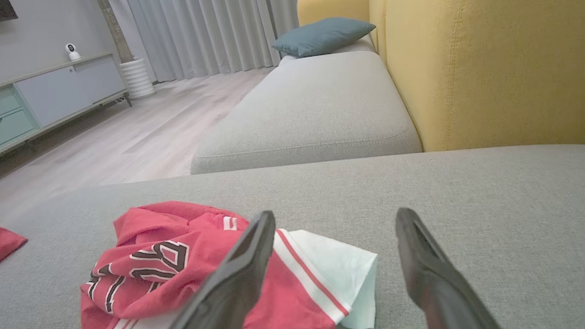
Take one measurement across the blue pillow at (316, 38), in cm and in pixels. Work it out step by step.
Actual size ≈ 53.0 cm
Endpoints: (279, 51), (367, 22)
Apparent size = √((367 - 279)² + (51 - 22)²) = 93 px
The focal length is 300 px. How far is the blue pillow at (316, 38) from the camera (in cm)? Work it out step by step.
Distance = focal length · actual size / apparent size = 300 · 53.0 / 93 = 171.0 cm
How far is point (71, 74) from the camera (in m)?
2.276
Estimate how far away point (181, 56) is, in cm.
369.4
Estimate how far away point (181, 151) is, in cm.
169.2
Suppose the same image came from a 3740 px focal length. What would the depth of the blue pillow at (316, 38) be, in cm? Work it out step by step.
Distance = focal length · actual size / apparent size = 3740 · 53.0 / 93 = 2131.4 cm
